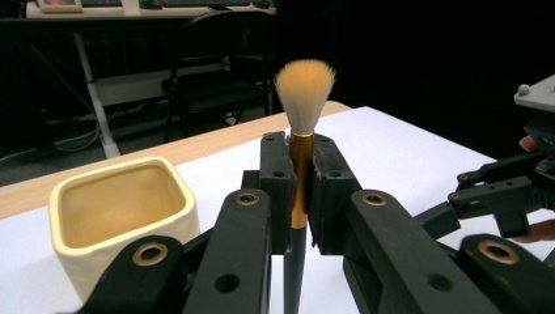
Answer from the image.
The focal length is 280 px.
> How big is the depth gap between the cream square cup at (121, 216) and the spot at (280, 153)? (Unit: mm) No need to be exact.
Roughly 140 mm
> The spot at (261, 114) nearer to the lens than the makeup brush at (301, 123)?
No
> How far off is the cream square cup at (121, 216) from the makeup brush at (301, 123)? (Unit: mm) No need to be exact.
Roughly 209 mm
> Work out how much farther the spot at (420, 119) lies from the camera than the spot at (537, 219) does. (Unit: mm) No need to be exact.
Roughly 810 mm
